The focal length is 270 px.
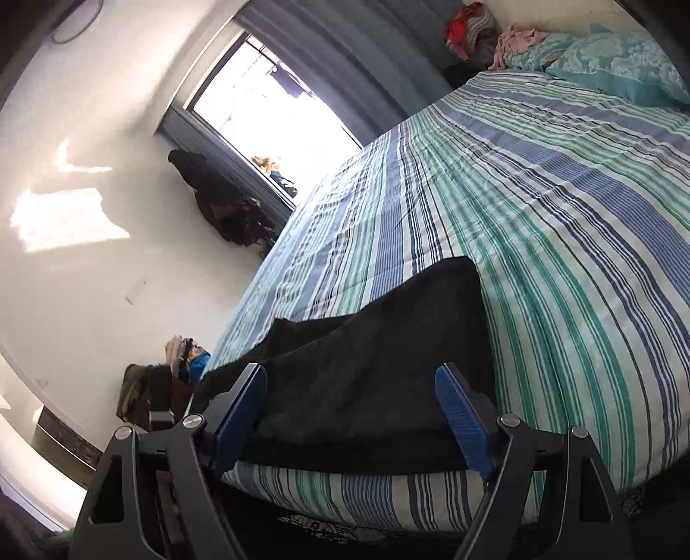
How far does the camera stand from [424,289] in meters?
0.232

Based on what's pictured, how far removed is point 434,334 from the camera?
0.640 feet

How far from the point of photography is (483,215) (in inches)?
11.60

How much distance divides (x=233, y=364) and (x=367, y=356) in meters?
0.316

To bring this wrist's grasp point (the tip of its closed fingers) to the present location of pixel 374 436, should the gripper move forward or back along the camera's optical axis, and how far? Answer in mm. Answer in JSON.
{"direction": "forward", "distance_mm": 39}

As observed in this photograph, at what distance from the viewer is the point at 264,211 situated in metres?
2.403

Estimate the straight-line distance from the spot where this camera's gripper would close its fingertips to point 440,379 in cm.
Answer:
4.4

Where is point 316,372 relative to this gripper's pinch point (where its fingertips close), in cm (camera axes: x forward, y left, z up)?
(12.8, 3.3, -3.9)

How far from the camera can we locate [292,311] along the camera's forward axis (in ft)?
1.660

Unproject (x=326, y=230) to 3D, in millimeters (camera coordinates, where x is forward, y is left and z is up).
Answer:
(745, 65, 191)

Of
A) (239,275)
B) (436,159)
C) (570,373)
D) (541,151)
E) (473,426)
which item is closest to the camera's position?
(473,426)

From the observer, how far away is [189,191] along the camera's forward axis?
7.182 ft

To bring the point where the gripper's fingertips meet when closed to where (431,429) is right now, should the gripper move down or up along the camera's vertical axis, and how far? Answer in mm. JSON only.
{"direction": "down", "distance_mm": 46}

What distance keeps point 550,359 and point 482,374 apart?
5.1 cm

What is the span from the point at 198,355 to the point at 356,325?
1.567m

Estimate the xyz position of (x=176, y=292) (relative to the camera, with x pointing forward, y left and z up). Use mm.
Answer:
(1818, 1391, 33)

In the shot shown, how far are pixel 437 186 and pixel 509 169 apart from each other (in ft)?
0.497

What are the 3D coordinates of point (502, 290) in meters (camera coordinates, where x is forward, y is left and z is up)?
(0.202, -0.132, 0.006)

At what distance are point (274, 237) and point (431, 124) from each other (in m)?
1.914

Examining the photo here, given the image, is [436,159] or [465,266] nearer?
[465,266]

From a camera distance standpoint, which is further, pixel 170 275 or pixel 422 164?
pixel 170 275

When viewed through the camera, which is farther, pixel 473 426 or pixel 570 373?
pixel 570 373

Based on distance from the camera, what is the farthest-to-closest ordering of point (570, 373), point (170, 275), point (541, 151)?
point (170, 275) > point (541, 151) > point (570, 373)

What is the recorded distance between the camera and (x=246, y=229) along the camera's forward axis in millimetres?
2326

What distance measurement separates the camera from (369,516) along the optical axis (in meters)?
0.145

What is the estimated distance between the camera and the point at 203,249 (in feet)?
7.087

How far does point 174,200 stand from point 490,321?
273.1 centimetres
